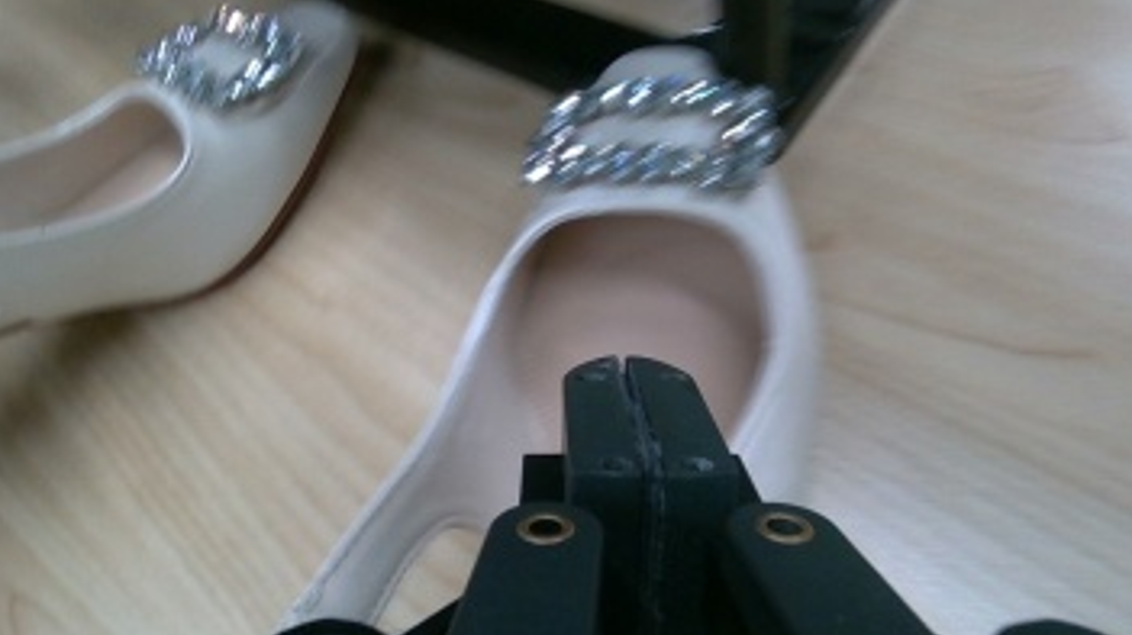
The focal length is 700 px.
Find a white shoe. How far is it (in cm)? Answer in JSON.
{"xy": [75, 227], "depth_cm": 19.4}
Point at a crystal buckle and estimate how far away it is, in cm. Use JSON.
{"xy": [256, 33], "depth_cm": 22.9}
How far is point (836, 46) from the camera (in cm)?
20.1
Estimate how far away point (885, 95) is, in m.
0.20
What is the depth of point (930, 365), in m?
0.17
